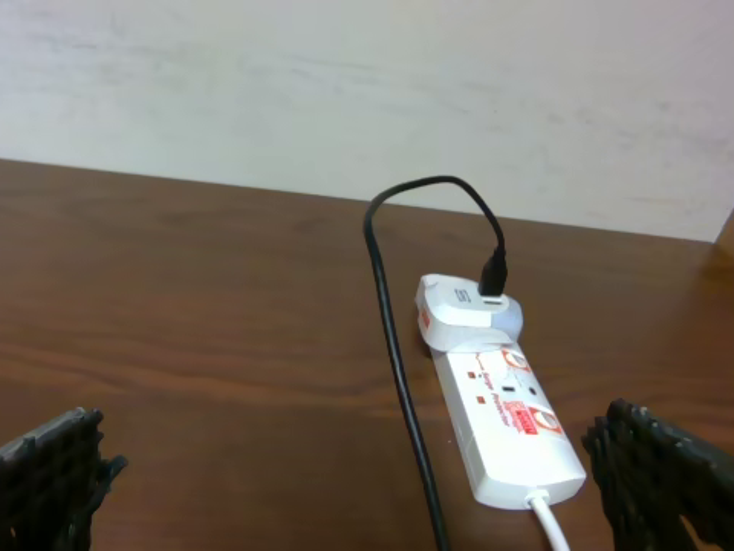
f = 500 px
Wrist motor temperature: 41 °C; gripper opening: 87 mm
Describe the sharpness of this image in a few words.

Slightly soft and a little blurry.

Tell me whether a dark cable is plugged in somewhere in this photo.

Yes, it is.

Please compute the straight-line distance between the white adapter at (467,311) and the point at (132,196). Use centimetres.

It comes to 39.3 centimeters.

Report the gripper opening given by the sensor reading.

The gripper opening reads 87 mm.

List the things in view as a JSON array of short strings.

["white power strip", "white plug adapter", "black cable", "white cord", "brown wooden surface", "pale wall", "black gripper fingers"]

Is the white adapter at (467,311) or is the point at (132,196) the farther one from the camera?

The point at (132,196) is farther.

